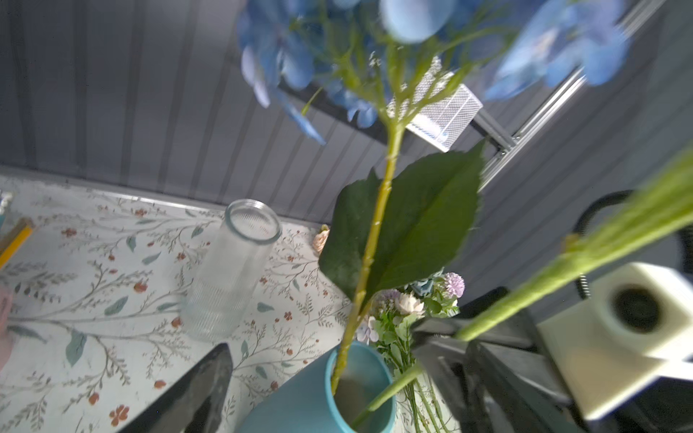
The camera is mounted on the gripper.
To bring the blue vase at (299, 409) over to the long green stem at (395, 131), does the robot need to move it down or up in the image?
=> up
For avoiding the long green stem at (395, 131), which lateral direction is correct for the gripper?
=> left
In the camera image, which side of the gripper is the blue vase at (299, 409) on: left or right?
=> left
